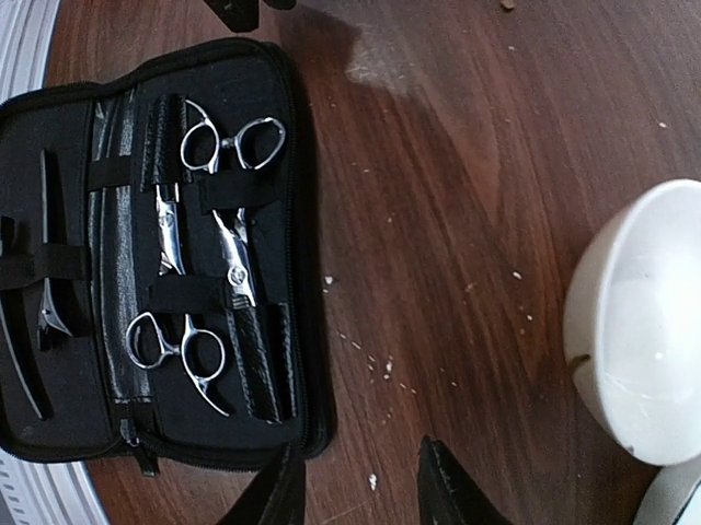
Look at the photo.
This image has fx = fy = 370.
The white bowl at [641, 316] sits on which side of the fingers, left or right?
The white bowl at [641, 316]? right.
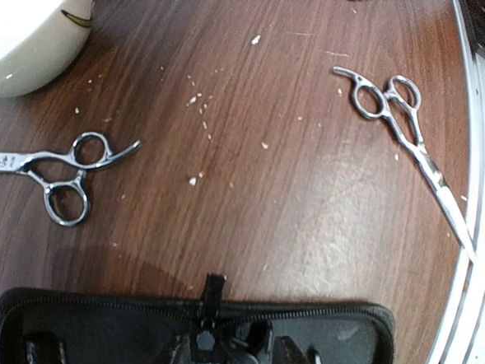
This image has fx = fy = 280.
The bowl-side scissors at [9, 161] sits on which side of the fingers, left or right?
The bowl-side scissors at [9, 161]? left.
